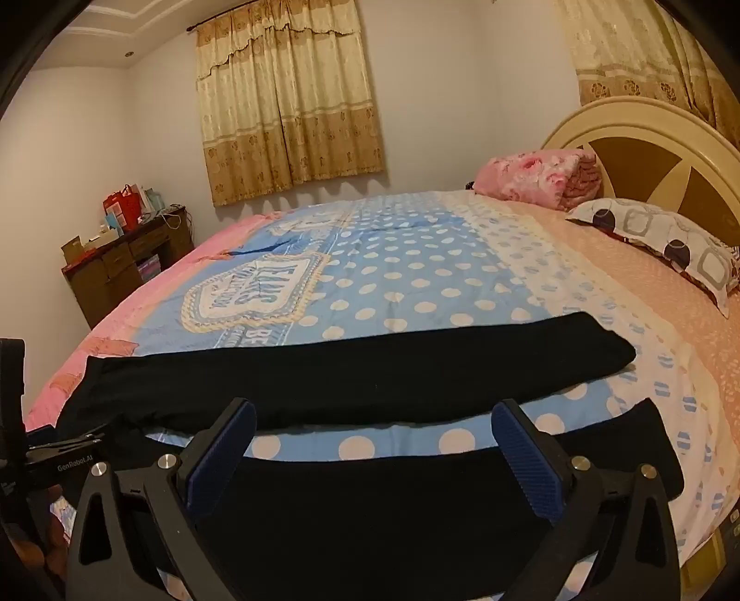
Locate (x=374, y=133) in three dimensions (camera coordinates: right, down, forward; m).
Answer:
(0.009, -1.396, 1.842)

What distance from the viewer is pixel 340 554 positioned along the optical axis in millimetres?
147

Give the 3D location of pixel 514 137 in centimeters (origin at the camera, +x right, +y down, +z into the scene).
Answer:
(104.3, -132.7, 160.6)

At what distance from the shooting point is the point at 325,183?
2.098 metres

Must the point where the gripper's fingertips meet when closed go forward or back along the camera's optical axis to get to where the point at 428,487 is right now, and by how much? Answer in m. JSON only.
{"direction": "forward", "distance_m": 0.058}

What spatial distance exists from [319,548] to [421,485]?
9.2 cm

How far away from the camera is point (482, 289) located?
0.435 meters

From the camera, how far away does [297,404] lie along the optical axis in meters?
0.266

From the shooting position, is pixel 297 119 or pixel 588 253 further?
pixel 297 119

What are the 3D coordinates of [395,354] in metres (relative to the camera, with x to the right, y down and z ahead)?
(0.025, 0.042, 0.322)

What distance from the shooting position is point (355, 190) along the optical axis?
213.5 centimetres

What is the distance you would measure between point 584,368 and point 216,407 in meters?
0.407

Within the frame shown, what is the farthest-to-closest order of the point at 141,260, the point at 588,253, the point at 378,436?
the point at 141,260
the point at 588,253
the point at 378,436

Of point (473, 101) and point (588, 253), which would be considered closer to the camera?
point (588, 253)

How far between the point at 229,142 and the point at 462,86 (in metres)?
1.936

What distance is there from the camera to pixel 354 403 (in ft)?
0.855

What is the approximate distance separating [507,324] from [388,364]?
0.163 metres

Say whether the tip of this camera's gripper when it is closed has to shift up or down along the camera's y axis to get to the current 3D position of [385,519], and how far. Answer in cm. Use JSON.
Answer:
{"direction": "down", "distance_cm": 11.1}

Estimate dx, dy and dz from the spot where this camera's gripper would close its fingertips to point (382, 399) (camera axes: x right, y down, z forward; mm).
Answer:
(7, 41, 132)

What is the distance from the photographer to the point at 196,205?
2.091 metres

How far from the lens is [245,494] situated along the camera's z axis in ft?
0.624

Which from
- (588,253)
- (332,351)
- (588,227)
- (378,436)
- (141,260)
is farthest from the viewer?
(141,260)

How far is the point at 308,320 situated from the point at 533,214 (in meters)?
0.800

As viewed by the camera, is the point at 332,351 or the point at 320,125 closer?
the point at 332,351

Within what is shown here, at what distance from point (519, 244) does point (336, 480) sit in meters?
0.620

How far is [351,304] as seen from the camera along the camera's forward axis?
450mm

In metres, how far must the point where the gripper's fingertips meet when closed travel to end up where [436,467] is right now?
0.120
